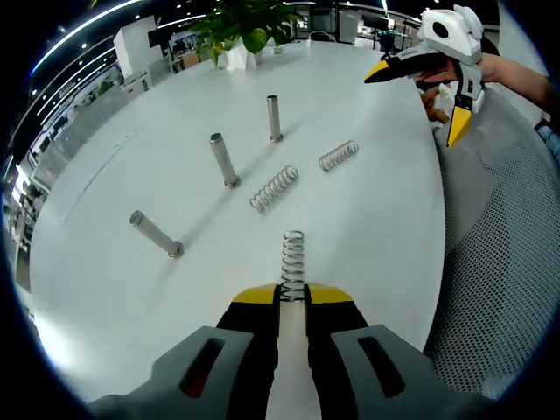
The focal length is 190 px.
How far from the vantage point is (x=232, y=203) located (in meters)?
0.170

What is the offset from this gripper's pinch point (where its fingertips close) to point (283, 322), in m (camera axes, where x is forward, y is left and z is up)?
(-0.006, 0.006, -0.023)

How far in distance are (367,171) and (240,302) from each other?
0.173 meters

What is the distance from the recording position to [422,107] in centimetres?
30.7

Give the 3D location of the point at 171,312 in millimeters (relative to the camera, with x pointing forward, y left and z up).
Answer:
(110, 94, -88)

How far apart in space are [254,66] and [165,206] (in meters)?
0.581

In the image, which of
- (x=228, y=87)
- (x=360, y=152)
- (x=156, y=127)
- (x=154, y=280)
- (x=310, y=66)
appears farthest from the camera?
(x=310, y=66)

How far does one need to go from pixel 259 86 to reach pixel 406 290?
449 mm

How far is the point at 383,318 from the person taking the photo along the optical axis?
10.4cm

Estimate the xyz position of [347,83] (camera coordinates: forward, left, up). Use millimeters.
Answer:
(362, -148, 293)

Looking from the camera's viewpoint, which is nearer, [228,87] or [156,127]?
[156,127]

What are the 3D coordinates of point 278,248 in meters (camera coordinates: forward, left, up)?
(0.143, 0.006, -0.034)

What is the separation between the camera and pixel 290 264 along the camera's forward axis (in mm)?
134

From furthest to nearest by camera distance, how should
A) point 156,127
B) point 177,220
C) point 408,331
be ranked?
point 156,127 → point 177,220 → point 408,331

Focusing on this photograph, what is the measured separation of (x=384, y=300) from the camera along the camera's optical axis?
111mm

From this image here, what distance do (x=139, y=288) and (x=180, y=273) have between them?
5.4 cm

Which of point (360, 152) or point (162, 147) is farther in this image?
point (162, 147)

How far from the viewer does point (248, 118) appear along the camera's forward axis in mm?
263

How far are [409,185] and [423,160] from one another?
0.223 ft

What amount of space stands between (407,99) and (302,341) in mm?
503

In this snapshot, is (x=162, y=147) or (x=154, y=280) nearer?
(x=154, y=280)

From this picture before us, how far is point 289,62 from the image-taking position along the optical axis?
520mm

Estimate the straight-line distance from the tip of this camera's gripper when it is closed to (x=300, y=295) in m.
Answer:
0.008

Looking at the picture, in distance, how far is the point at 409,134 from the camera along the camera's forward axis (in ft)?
0.759

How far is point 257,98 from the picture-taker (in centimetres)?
31.2

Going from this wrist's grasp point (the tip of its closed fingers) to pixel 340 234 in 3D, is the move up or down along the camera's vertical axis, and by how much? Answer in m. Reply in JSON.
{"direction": "up", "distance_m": 0.034}

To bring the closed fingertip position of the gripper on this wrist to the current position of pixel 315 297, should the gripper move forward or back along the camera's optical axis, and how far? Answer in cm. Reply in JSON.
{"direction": "back", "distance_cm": 2.4}
